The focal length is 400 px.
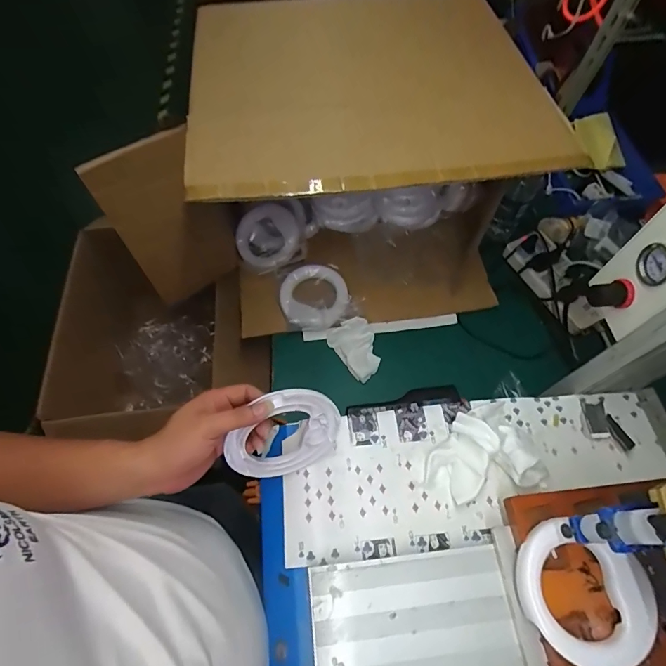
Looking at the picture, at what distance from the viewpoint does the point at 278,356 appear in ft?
2.660

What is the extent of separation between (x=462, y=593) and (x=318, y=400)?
0.851 feet

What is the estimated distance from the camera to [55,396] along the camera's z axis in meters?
1.147

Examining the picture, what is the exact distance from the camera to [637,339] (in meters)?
0.467

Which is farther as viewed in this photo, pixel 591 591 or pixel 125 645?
pixel 591 591

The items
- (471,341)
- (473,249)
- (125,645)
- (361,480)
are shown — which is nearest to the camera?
(125,645)

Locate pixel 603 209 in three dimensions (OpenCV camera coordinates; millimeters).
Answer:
(609, -277, 911)

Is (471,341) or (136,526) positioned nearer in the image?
(136,526)

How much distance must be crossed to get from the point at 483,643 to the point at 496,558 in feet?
0.265

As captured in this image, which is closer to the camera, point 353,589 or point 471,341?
point 353,589

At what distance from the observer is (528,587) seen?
1.361 ft

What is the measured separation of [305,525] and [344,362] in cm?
33.6

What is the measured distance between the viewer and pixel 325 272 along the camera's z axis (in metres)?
0.822

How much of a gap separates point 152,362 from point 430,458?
88.9 centimetres

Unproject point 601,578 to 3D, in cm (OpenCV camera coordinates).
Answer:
(28.3, 25.8, 42.6)

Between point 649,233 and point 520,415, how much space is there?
0.874ft

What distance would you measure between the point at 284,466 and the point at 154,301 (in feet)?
2.286

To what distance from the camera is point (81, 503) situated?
0.393m

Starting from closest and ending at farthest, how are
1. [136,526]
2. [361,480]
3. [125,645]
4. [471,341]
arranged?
[125,645]
[136,526]
[361,480]
[471,341]

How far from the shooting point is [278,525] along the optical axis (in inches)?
19.53

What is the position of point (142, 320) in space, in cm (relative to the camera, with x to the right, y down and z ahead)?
(-50.7, -3.5, 108.0)

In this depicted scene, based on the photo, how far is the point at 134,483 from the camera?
1.281 feet

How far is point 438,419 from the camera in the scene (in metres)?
0.561
